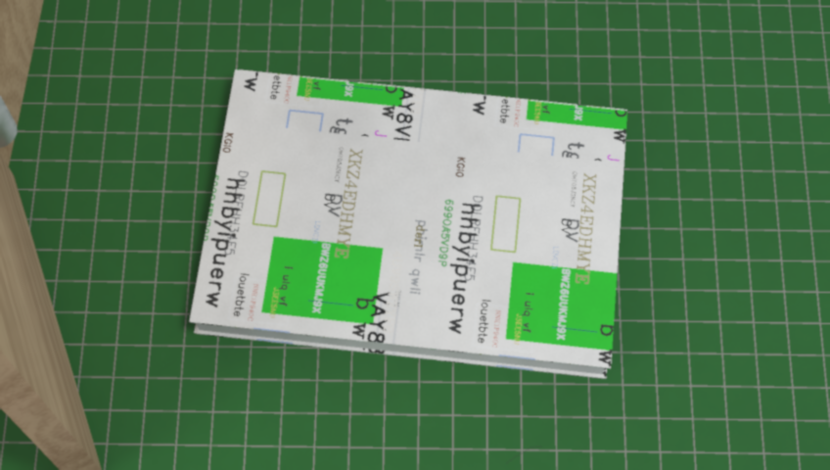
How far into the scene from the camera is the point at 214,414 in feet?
2.168

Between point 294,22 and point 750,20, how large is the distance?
23.2cm

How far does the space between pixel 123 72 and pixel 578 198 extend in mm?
235

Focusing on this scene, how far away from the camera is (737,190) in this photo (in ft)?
2.311

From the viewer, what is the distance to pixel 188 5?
74.2 centimetres

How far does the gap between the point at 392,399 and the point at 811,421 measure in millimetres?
190

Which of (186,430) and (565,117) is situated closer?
(186,430)

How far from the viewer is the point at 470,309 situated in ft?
2.174

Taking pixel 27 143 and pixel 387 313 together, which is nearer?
pixel 387 313

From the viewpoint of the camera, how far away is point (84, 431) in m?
0.635

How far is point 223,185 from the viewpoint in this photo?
685 millimetres

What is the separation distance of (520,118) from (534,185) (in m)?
0.035

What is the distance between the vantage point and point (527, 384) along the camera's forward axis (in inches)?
26.26

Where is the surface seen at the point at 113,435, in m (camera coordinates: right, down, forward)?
(-0.136, 0.090, 0.657)

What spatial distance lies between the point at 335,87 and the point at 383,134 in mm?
34

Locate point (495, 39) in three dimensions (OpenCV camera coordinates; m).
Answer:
(0.041, -0.098, 0.735)

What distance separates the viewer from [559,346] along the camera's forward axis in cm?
65.6

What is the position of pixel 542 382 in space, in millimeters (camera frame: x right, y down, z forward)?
(58, 67, 667)

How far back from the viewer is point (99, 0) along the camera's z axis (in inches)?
29.24

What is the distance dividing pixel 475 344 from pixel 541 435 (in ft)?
0.168
